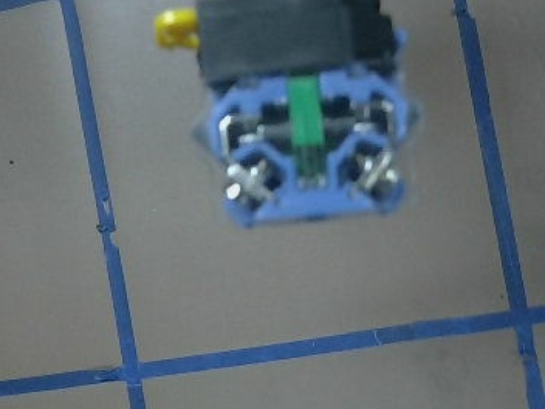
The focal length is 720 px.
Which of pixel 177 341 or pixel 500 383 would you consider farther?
pixel 177 341

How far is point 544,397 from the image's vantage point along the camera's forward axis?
41.3cm

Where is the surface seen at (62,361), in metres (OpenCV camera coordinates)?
(-0.134, 0.100, 0.465)

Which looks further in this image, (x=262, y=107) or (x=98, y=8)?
(x=98, y=8)

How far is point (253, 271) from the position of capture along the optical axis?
0.442 m

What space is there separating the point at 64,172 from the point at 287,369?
0.614 ft

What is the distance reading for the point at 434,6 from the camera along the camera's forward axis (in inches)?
16.52

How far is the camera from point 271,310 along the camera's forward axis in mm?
441

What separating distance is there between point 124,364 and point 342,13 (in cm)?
32.8

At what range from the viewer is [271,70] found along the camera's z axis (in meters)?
0.192

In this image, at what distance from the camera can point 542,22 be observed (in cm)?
40.9

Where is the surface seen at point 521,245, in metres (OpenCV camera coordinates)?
(0.144, 0.024, 0.414)

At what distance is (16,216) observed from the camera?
0.469 m

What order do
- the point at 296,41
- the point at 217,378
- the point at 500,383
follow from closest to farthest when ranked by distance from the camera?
the point at 296,41 → the point at 500,383 → the point at 217,378

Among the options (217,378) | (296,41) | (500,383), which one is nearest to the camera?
(296,41)

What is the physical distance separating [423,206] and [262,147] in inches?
9.78

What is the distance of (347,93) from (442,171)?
0.244m

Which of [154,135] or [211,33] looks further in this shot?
[154,135]

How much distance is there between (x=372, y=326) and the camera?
1.411 feet

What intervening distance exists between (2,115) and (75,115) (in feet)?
0.163

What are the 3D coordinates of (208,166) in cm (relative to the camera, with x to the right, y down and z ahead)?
(-4.0, -2.3, 44.6)

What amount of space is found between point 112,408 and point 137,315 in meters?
0.061

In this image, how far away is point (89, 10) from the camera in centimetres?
45.8
